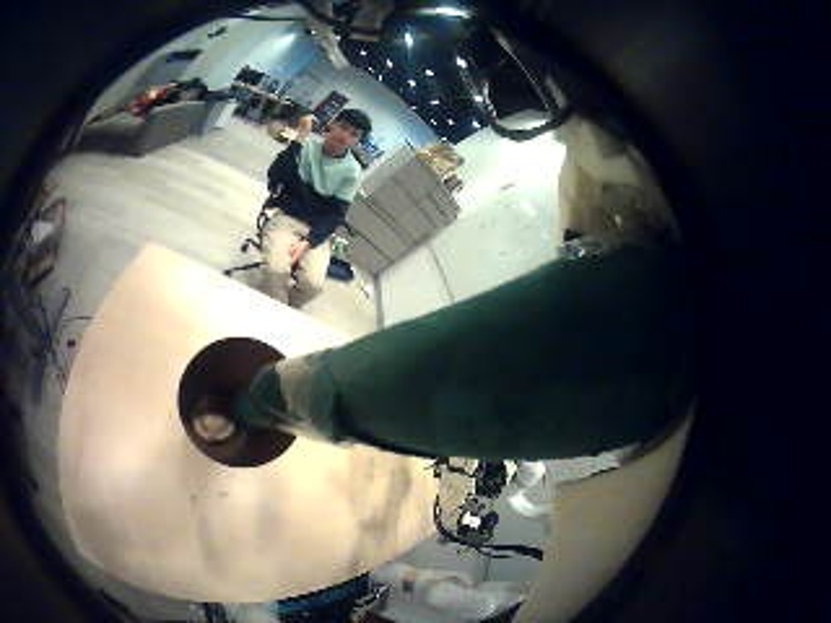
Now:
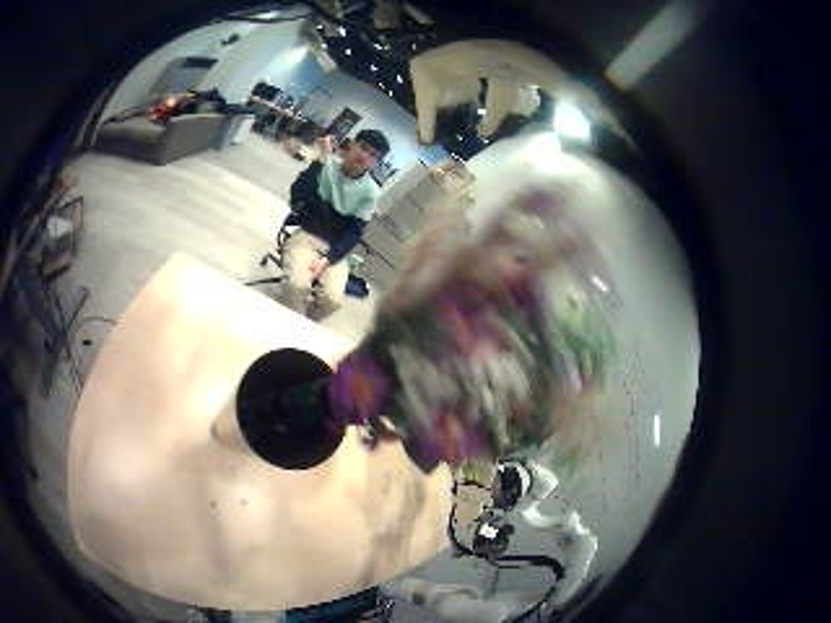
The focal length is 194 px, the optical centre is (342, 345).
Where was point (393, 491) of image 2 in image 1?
[378, 476]
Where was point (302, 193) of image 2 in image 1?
[281, 174]
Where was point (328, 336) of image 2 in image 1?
[305, 321]
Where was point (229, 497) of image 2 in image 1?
[212, 489]
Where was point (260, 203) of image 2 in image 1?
[241, 188]
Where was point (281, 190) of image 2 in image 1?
[262, 174]
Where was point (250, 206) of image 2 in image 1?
[231, 191]
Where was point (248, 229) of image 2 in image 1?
[228, 215]
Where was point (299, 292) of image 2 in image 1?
[278, 276]
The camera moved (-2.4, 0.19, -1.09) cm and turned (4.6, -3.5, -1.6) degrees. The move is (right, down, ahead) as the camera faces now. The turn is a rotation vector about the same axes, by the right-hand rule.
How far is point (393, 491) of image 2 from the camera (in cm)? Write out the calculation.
Same point in image 1: (378, 476)
Lens distortion: too large to triangulate
Depth ~ 49.0 cm
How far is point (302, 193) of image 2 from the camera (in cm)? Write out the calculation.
Same point in image 1: (281, 174)
Lens distortion: too large to triangulate
Depth ~ 84.1 cm
